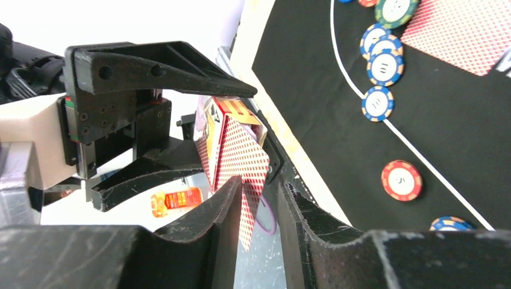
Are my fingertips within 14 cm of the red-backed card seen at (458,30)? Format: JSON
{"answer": false}
